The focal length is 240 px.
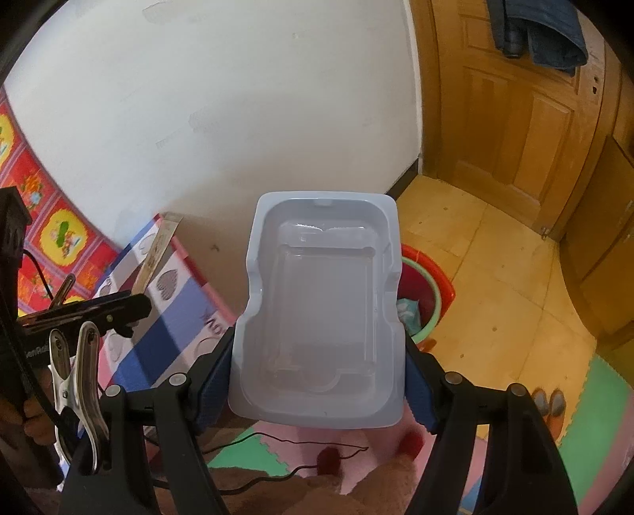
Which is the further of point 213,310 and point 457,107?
point 457,107

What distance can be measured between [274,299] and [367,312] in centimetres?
4.2

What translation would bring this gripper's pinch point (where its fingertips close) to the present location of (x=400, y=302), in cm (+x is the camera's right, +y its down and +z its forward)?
(21.7, 5.8, 48.4)

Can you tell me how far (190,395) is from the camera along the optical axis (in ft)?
0.212

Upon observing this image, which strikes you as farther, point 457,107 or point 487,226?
point 487,226

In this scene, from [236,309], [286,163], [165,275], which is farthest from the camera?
[236,309]

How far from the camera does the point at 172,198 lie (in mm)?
457

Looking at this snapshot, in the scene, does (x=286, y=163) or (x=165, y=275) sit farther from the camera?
(x=286, y=163)

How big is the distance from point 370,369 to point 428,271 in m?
0.499

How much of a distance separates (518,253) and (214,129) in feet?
4.513

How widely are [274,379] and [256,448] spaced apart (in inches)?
38.58

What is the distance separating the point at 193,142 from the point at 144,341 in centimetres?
40.5

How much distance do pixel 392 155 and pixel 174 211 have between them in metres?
0.994

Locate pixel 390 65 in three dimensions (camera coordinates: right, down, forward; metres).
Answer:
(0.299, -0.823, 0.712)

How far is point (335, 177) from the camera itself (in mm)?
840

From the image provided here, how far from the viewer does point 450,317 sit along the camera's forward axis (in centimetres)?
88.7

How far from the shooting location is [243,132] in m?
0.503

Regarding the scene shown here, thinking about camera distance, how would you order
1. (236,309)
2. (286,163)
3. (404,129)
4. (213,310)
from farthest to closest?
1. (404,129)
2. (236,309)
3. (286,163)
4. (213,310)

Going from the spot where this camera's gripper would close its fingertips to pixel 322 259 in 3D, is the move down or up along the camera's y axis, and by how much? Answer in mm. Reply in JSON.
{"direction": "up", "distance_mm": 40}

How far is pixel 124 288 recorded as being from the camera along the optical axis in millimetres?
333

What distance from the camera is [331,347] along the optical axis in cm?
10.0

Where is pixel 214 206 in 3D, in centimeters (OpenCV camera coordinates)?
(-25.3, -14.7, 55.3)

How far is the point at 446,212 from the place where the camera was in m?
1.175

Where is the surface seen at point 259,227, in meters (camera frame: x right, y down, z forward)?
(-0.026, -0.018, 0.109)

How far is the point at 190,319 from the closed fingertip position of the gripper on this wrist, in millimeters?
202

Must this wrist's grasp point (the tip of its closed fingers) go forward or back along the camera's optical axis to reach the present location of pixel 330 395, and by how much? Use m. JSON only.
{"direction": "back", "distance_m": 0.040}

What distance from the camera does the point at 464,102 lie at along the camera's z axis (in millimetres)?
808
